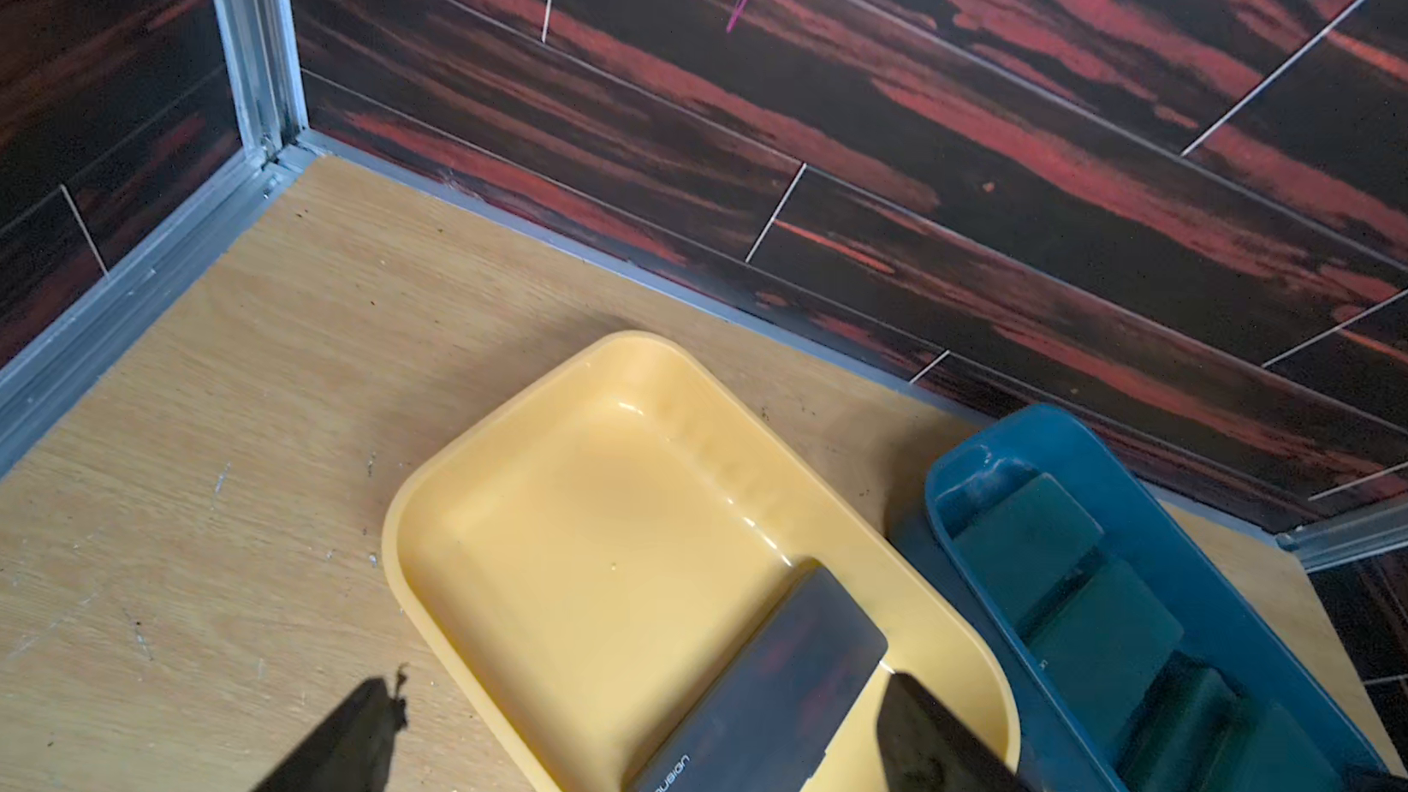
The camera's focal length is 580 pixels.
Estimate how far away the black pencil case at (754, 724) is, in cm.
33.1
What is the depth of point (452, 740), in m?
0.32
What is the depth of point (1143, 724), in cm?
44.2
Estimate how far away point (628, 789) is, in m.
0.32
